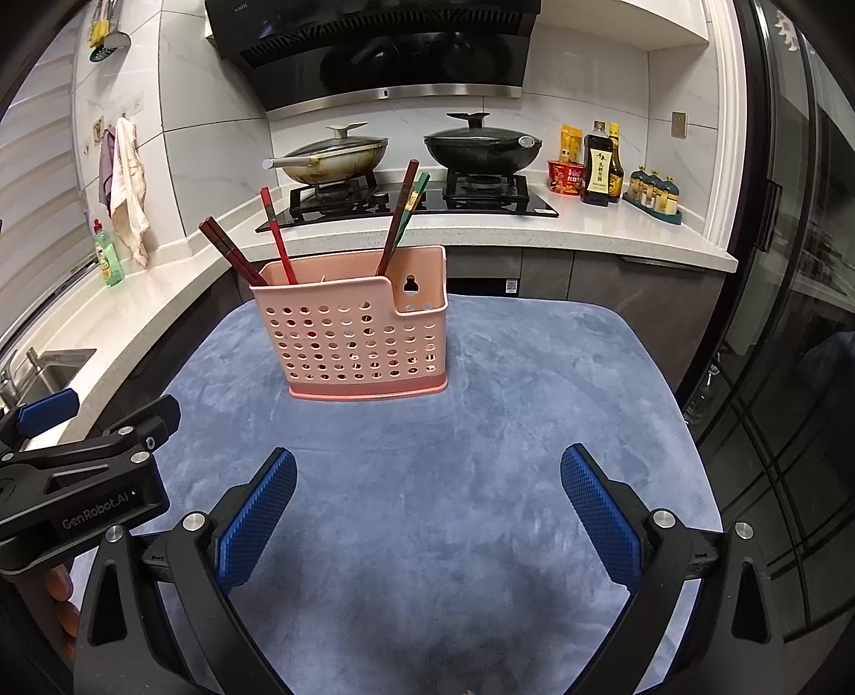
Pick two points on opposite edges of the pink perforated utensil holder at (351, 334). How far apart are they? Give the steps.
Actual size: about 15.9 cm
Edges: (347, 252), (358, 399)
Size in pixels = sqrt((358 - 347)^2 + (399 - 252)^2) = 147 px
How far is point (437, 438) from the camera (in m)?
0.317
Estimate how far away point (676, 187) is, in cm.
71.4
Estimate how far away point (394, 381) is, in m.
0.351
